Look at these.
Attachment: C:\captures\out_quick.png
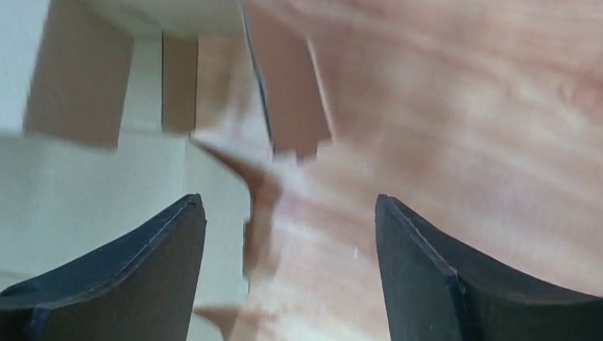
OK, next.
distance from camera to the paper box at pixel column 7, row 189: 25.7 cm.
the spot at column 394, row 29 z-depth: 19.6 cm.
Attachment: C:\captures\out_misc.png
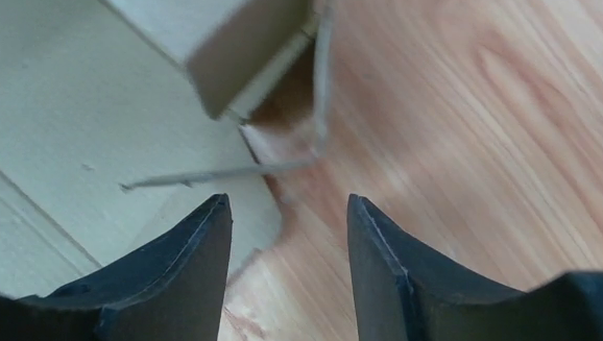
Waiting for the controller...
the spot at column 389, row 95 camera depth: 19.4 cm.
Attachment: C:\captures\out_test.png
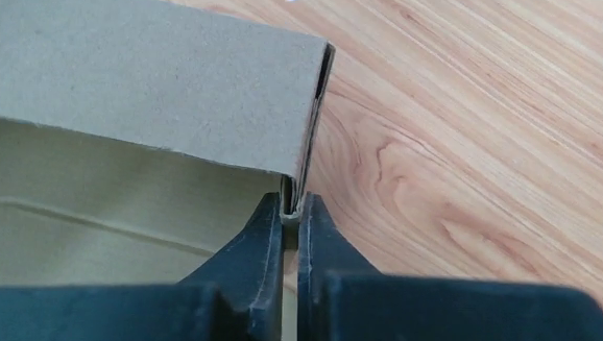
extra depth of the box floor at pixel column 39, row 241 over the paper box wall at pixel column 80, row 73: 6.9 cm.
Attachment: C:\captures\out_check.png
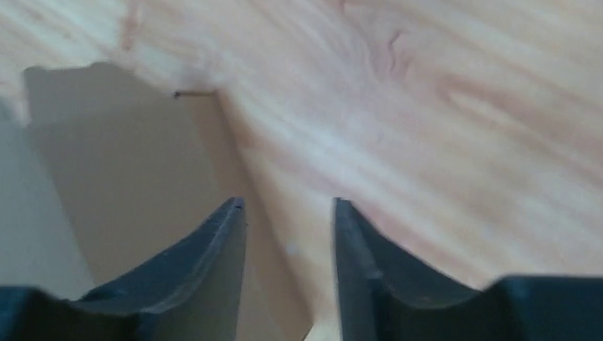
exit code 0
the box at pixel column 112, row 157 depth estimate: 23.2 cm.
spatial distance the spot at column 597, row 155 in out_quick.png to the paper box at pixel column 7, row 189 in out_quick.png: 30.3 cm.
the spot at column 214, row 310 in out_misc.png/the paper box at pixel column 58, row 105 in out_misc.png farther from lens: The paper box at pixel column 58, row 105 in out_misc.png.
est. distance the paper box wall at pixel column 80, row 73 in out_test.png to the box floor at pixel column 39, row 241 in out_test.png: 10.3 cm.
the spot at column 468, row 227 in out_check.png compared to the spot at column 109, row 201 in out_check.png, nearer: The spot at column 109, row 201 in out_check.png.
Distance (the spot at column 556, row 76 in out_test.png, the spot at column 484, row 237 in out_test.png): 10.1 cm.
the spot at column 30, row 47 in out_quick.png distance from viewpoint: 12.8 cm.
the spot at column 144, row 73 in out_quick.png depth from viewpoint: 22.6 cm.
